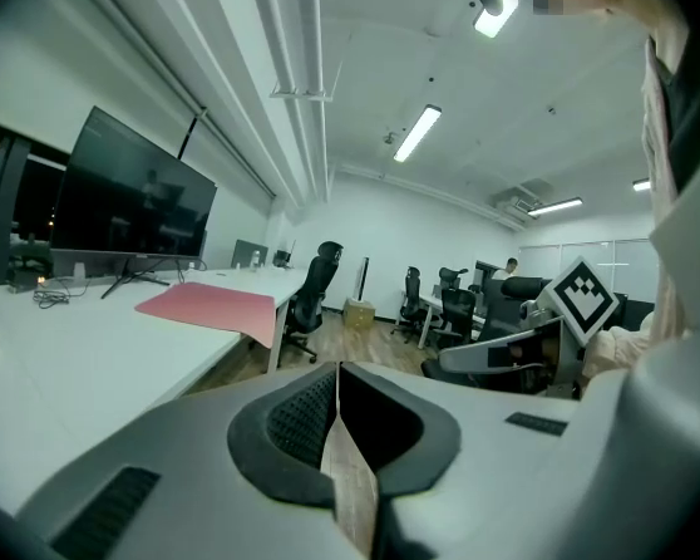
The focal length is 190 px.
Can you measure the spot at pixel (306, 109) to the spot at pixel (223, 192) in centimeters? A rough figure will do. 151
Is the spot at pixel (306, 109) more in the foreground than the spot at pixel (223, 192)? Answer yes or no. no
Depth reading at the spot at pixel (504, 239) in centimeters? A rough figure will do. 410
